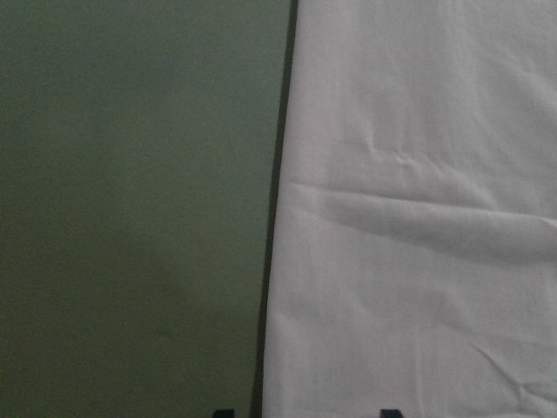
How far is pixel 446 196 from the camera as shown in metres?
0.183

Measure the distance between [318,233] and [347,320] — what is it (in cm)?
3.8

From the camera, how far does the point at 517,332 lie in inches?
7.03

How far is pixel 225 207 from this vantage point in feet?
0.554

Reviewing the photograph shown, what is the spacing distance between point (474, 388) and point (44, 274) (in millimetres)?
182

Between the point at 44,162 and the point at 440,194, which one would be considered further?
the point at 440,194

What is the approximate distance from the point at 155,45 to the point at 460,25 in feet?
0.474

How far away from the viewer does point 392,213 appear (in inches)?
7.00

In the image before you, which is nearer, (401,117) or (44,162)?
(44,162)

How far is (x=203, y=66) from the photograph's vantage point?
176mm

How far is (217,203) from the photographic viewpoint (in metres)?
0.169

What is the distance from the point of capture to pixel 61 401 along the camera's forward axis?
150 mm

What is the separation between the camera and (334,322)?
16.8 centimetres

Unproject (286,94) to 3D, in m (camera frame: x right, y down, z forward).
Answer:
(0.003, -0.052, 0.179)

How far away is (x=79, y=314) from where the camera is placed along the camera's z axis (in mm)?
155

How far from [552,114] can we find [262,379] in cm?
18.5

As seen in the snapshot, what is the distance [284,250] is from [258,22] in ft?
0.337

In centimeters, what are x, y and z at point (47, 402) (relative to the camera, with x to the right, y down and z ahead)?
(-8.6, 7.1, 15.0)

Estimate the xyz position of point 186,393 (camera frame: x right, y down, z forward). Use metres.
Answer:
(-0.036, 0.071, 0.157)

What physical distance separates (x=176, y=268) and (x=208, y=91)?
0.077 metres
